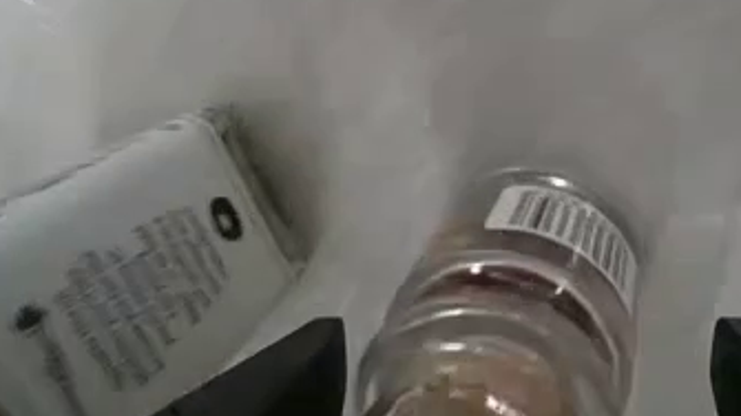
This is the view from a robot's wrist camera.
Prompt: Starting from the middle of the photo, should the arm slide left or right to touch the white-labelled jar at (49, 324)?
Response: Left.

Prompt: Would a small rightward step of the gripper, as seen by the wrist camera, shrink its side-to-side gap to the white-labelled jar at (49, 324)?
Response: No.

Prompt: For someone behind the camera facing the same way, is the cork-topped jar at (501, 357) on their right-hand side?
Response: Yes.

